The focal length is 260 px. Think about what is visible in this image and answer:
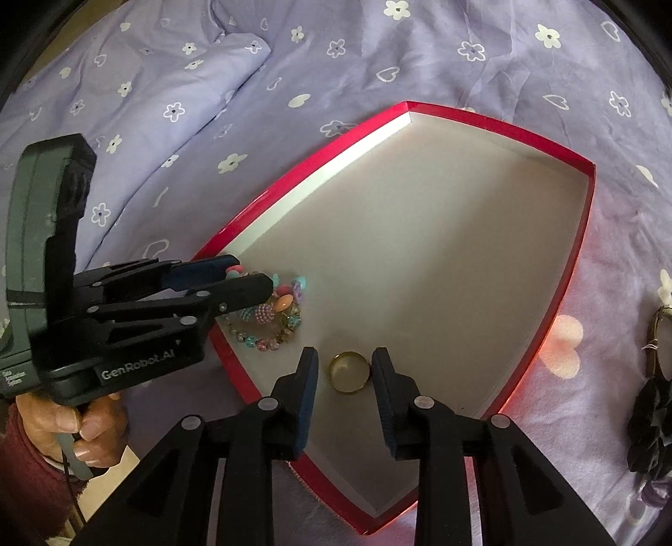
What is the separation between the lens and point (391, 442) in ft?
0.231

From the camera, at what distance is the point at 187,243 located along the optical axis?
9.04 inches

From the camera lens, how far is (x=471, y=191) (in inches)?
6.69

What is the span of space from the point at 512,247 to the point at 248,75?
64.0 cm

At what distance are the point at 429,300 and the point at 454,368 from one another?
4.1 centimetres

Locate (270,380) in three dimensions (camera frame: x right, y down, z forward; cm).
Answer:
(-4.1, 5.4, 14.0)

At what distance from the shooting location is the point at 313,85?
1.091 ft

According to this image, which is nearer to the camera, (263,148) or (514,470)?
(514,470)

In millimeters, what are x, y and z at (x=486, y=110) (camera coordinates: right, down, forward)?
(169, -207, 213)

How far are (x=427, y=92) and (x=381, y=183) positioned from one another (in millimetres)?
192

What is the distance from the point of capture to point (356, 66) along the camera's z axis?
0.307m

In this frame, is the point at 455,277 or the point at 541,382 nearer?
the point at 541,382

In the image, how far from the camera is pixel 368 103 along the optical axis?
0.892 ft

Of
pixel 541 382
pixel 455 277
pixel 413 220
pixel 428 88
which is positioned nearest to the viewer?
pixel 541 382

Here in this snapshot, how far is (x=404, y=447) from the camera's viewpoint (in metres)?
0.066

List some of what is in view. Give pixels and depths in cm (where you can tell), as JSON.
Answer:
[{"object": "gold ring", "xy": [350, 372]}, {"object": "red tray", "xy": [294, 193], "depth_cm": 21.3}]

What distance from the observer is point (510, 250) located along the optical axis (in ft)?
0.448

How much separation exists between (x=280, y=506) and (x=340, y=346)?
0.299ft
